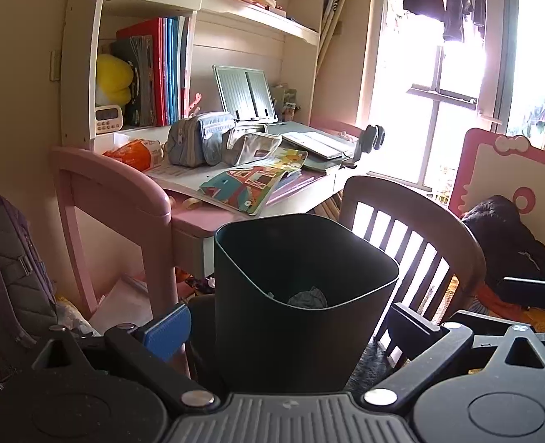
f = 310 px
How far is the wooden chair @ x=414, y=242 from where the picture was taken in inches?
Answer:
roughly 25.6 inches
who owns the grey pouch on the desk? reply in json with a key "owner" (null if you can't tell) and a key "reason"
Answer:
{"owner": null, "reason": "can't tell who owns the pouch from a photo"}
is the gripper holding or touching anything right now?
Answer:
it looks like its jaws are open and not gripping anything.
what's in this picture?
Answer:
a robot gripper's view of a cluttered room, with a dark bin in front of a desk piled with books and bags, chairs around it and a bright window behind.
